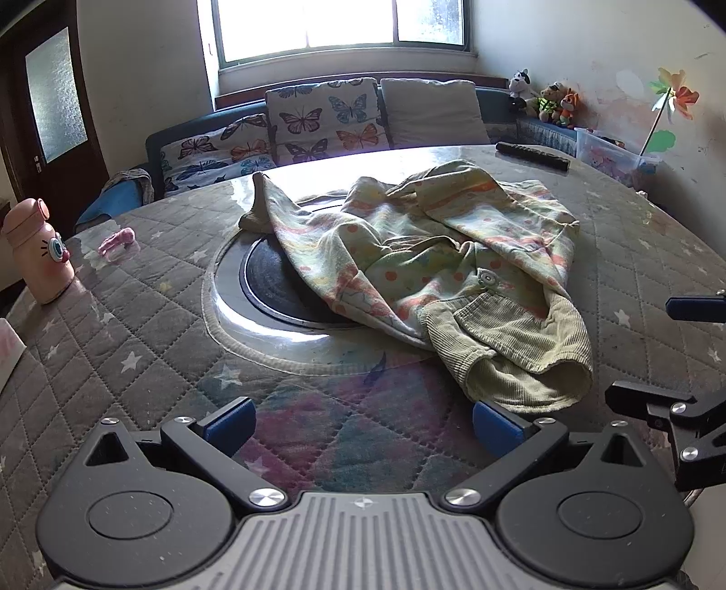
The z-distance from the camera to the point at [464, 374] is 0.187 m.
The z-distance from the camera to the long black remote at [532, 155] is 0.577 m.
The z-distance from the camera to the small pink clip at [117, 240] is 0.396 m.
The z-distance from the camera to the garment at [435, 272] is 0.282 m.
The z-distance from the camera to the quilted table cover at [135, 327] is 0.273 m.
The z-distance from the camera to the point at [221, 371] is 0.230 m.
